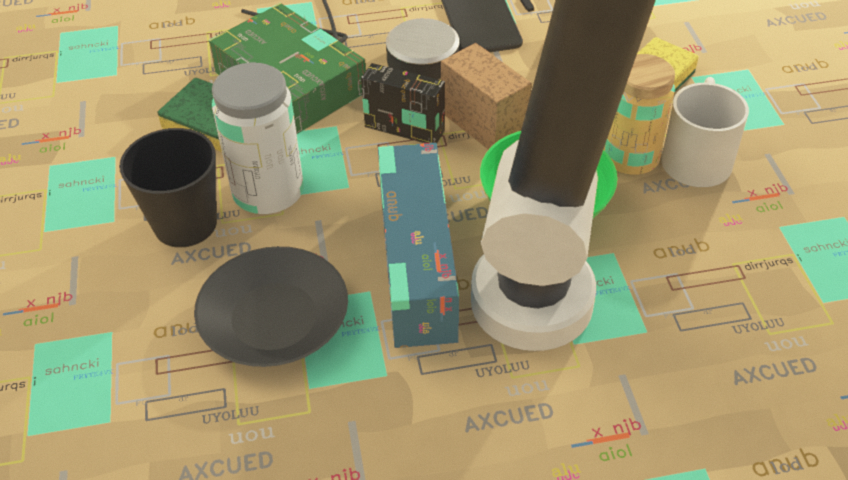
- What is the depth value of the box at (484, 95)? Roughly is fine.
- about 41 inches
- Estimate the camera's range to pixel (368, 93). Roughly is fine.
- about 43 inches
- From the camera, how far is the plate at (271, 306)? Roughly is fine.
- about 38 inches
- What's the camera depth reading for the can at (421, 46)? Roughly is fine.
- about 46 inches
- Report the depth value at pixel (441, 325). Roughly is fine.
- about 36 inches
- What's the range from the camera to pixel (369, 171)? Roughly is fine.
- about 43 inches
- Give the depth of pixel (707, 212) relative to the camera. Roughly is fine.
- about 41 inches
